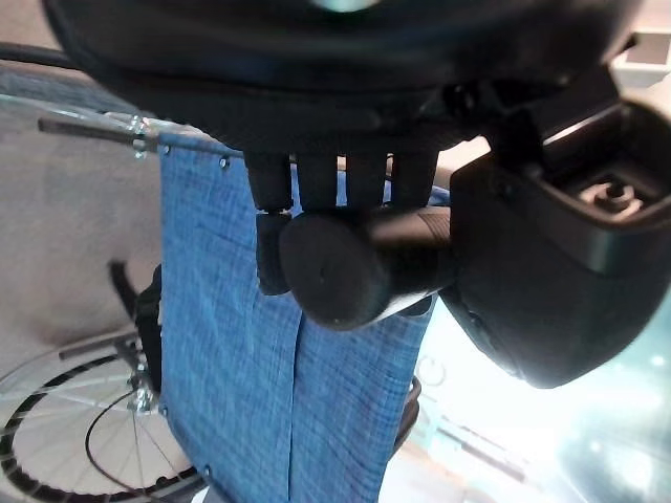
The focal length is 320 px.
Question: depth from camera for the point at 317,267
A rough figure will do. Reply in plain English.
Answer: Seen from the camera, the point at 317,267 lies at a depth of 114 millimeters.

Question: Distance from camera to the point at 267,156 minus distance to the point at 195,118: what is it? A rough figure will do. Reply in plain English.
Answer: Taking the point at 195,118 as the reference, the point at 267,156 is farther away by 56 millimeters.

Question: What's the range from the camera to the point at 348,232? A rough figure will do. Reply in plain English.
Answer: The point at 348,232 has a depth from the camera of 101 millimeters.

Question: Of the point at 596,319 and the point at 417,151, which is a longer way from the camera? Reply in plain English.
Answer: Out of the point at 596,319 and the point at 417,151, the one further from the camera is the point at 417,151.

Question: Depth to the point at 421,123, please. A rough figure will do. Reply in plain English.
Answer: The picture puts the point at 421,123 at a depth of 66 millimeters.

